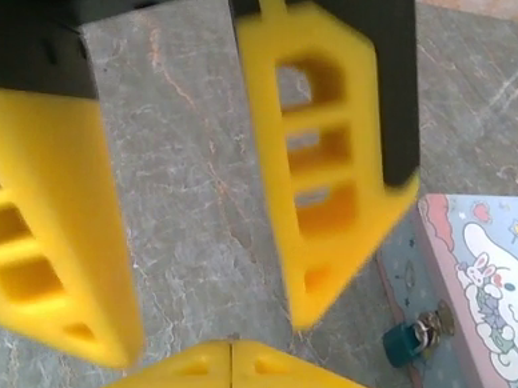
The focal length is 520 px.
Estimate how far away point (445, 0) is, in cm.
74.1
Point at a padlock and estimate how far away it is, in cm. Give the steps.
Position in the image: (402, 344)
Edge pixels: (411, 322), (428, 349)
Size in the image = √((428 − 411)² + (349 − 322)²) = 32 px
Real size ≈ 2.0 cm
Distance from the camera = focal length × real size ÷ size in the image = 520 × 2.0 ÷ 32 = 32.5 cm
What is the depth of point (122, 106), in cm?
45.4
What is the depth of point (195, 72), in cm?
50.0
